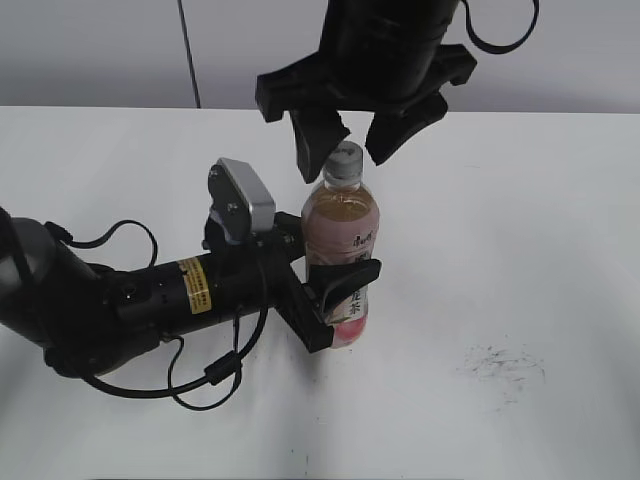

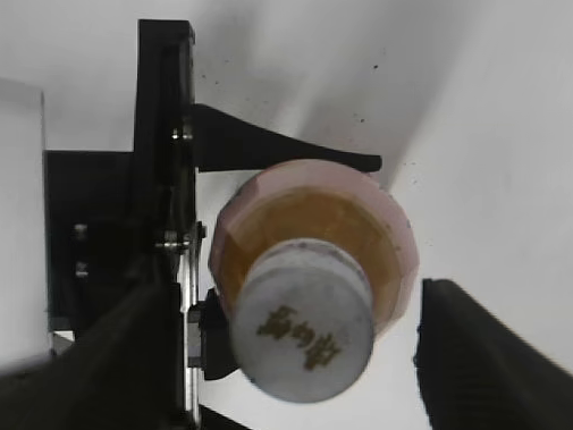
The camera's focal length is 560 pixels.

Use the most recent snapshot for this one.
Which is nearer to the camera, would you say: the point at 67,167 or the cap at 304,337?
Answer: The cap at 304,337 is the nearer one.
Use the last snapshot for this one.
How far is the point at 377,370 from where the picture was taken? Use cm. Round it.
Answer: That's 34 centimetres.
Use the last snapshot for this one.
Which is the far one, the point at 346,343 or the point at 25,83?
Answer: Looks like the point at 25,83.
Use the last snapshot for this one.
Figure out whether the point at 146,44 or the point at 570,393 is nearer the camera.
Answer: The point at 570,393, by the look of it.
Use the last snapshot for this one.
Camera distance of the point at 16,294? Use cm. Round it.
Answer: That's 12 centimetres.
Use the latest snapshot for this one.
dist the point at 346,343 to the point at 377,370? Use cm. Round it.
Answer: roughly 25 centimetres
